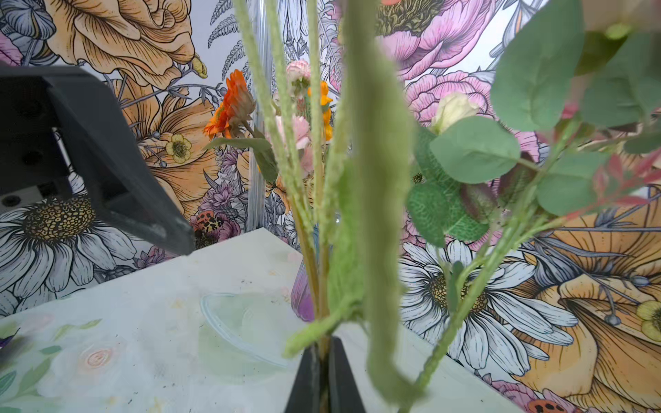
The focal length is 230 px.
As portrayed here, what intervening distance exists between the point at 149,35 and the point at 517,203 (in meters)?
0.649

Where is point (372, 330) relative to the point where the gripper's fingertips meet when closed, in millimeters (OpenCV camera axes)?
(23, -4, 9)

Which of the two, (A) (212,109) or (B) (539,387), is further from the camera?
(A) (212,109)

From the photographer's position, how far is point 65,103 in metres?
0.092

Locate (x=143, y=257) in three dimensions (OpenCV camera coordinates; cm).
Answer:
(-47.2, 9.4, 60.6)

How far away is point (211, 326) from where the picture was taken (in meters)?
0.458

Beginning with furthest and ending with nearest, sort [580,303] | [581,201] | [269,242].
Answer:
[269,242] > [580,303] > [581,201]

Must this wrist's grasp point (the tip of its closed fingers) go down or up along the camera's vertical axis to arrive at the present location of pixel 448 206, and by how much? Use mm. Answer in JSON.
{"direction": "up", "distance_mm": 57}

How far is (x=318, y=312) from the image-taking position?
0.325 feet

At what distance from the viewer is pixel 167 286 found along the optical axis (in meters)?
0.522

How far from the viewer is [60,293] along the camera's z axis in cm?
50.1

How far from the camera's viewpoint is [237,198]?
762 millimetres

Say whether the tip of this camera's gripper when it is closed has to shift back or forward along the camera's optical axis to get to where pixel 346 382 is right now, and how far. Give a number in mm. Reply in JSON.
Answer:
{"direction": "back", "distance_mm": 27}

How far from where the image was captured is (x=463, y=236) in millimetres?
138

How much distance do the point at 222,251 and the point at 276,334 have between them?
30.2 centimetres

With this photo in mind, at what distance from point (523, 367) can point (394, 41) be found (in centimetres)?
62.4

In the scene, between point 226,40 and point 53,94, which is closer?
point 53,94

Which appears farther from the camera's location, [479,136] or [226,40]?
[226,40]

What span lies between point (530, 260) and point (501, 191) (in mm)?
363

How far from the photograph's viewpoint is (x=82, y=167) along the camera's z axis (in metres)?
0.110

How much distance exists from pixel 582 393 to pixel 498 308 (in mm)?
160

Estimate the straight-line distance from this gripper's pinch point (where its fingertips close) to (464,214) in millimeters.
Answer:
110

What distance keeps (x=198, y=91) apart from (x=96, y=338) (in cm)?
51.6

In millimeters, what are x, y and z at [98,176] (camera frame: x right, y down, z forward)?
(-108, -19, 111)

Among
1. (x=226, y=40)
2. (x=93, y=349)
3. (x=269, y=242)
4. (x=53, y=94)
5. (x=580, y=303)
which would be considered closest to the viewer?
(x=53, y=94)

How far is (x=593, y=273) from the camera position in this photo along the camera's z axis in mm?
344

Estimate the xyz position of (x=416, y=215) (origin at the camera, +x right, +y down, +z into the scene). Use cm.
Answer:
(4.9, -0.2, 12.3)
